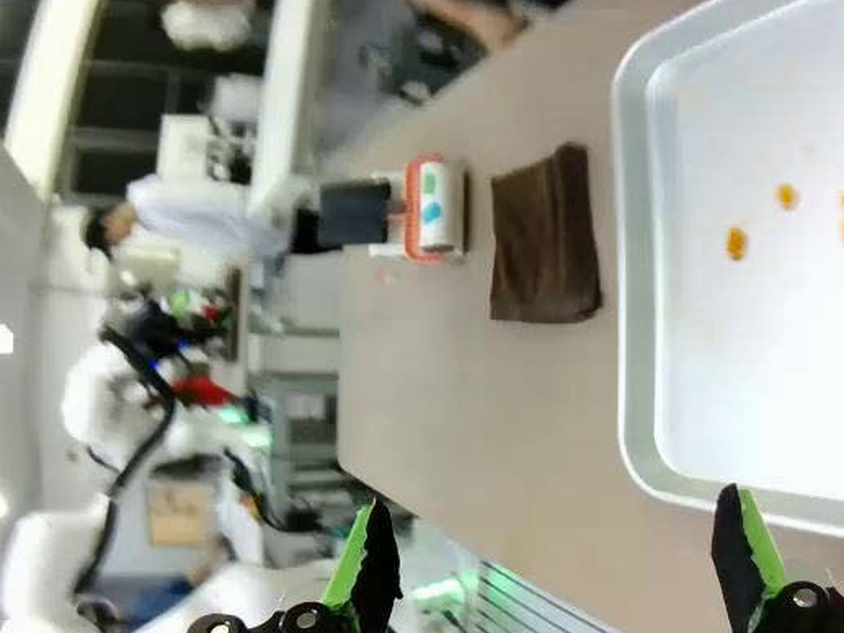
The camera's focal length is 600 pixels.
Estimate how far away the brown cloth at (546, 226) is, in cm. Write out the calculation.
True span ≈ 15.7 cm
Edges: (546, 159), (546, 322)
Apparent span = 322 - 159 = 163 px
Distance = focal length * true span / apparent span = 600 * 15.7 / 163 = 57.8 cm
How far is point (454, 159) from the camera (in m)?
0.739
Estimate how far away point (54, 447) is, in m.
4.531
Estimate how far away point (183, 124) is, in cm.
440.0
